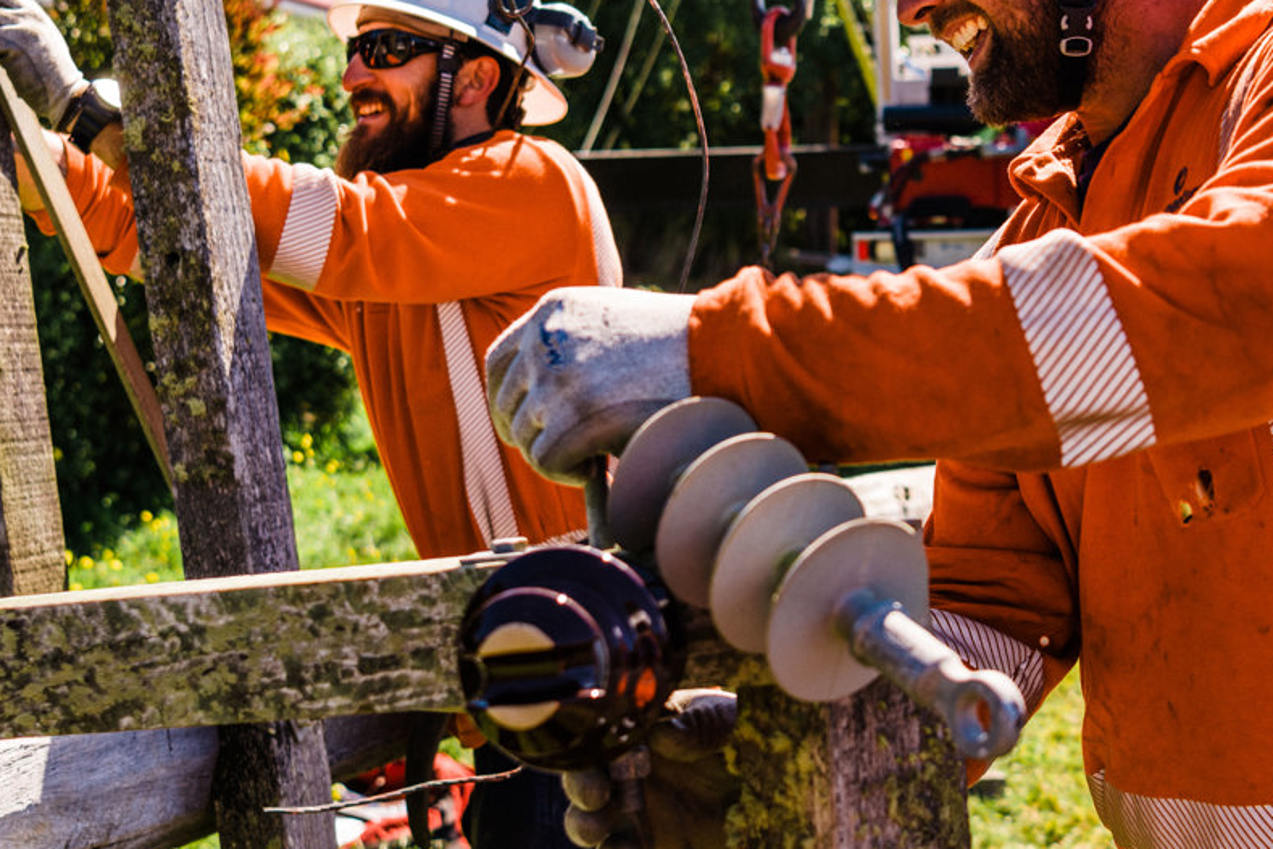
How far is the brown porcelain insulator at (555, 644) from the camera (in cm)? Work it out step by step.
Edges: (568, 546), (568, 770)
Physical span ≈ 17.5 cm
Span in pixels = 770 − 546 = 224 px
Focal length ≈ 1610 px
Distance from the camera = focal length × physical span / span in pixels = 1610 × 17.5 / 224 = 125.8 cm
